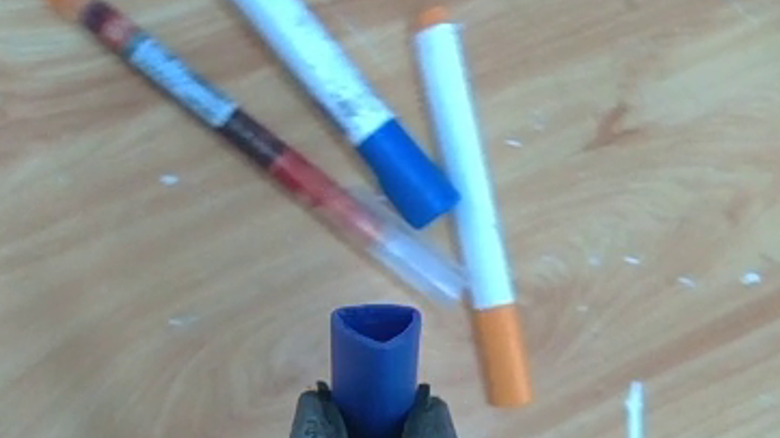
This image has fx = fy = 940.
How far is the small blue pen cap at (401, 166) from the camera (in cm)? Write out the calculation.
Real span ≈ 3.0 cm
Opposite edges: (374, 132), (439, 215)
Span in pixels = √((439 − 374)² + (215 − 132)²) = 105 px
Distance = focal length × real span ÷ span in pixels = 940 × 3.0 ÷ 105 = 26.9 cm
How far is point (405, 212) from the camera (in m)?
0.273
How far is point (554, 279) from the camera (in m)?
0.294
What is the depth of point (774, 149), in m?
0.327
